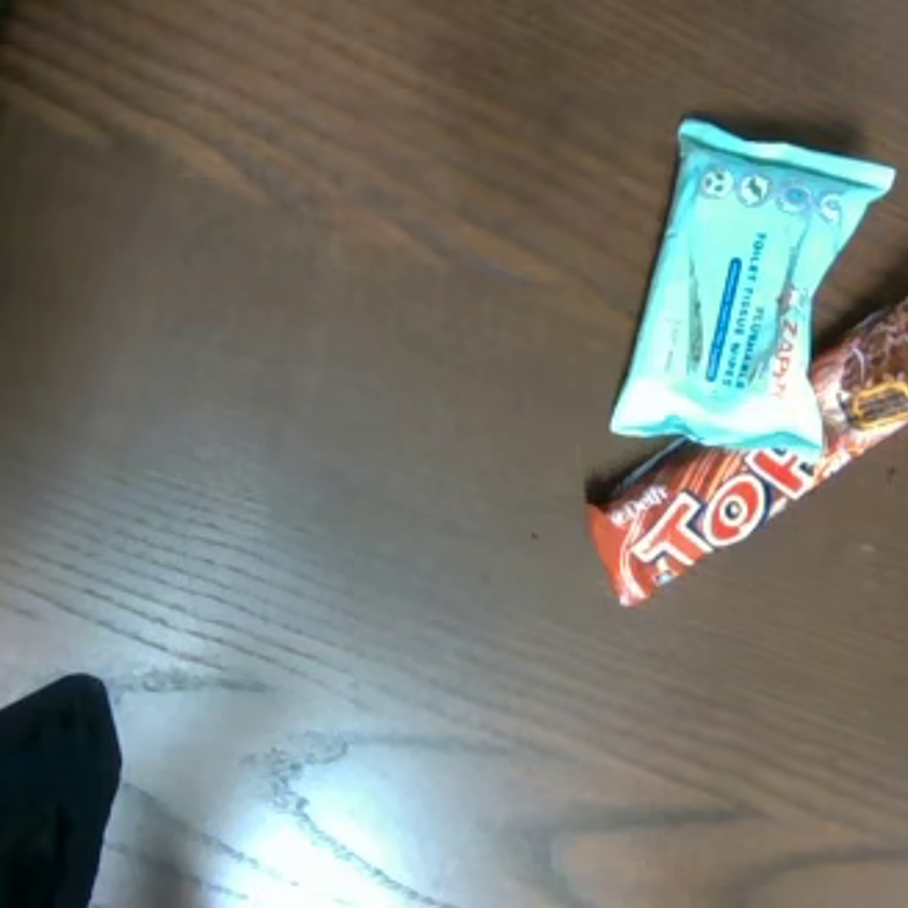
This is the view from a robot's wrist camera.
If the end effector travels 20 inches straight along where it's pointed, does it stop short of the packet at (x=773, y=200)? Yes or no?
No

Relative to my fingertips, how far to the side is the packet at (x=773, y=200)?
4 inches right or so.

